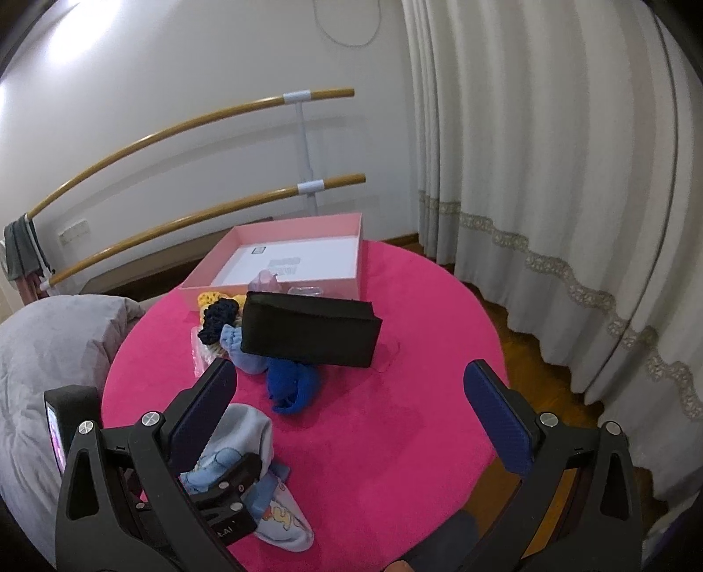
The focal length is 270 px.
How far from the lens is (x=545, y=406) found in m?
0.815

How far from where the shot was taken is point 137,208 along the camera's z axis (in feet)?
3.990

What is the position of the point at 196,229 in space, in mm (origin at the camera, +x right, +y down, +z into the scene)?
(-919, -330, 1433)

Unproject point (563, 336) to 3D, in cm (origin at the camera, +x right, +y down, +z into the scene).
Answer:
(85.6, 20.9, 82.0)

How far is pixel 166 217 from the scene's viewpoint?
1.317m

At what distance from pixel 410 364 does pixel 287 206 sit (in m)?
1.456

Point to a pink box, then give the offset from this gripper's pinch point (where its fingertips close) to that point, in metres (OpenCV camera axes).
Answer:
(273,229), offset (-0.161, -0.153, 0.426)

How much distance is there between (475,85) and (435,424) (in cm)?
130.5

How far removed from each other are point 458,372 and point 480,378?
188 millimetres

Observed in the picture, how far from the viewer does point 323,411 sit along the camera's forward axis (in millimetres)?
240

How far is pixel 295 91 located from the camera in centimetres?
120.3

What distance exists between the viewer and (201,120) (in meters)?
0.945

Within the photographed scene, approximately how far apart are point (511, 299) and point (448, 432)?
1.186m

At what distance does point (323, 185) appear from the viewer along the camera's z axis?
1.235 meters

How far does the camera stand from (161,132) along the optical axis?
0.894 m

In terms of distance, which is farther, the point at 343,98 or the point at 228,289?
the point at 343,98

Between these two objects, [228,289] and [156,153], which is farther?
[156,153]
